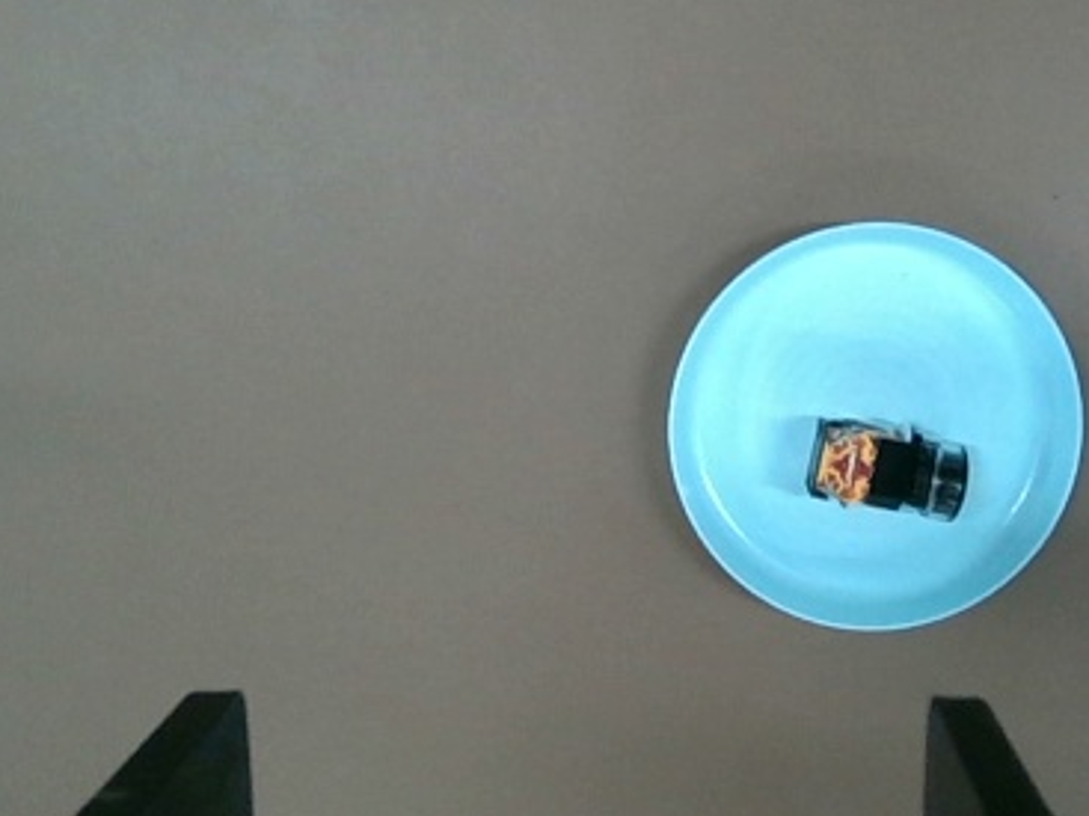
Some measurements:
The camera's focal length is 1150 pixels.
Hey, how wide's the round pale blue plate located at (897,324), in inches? 7.3 in.
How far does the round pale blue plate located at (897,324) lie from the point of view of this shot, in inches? 20.7 in.
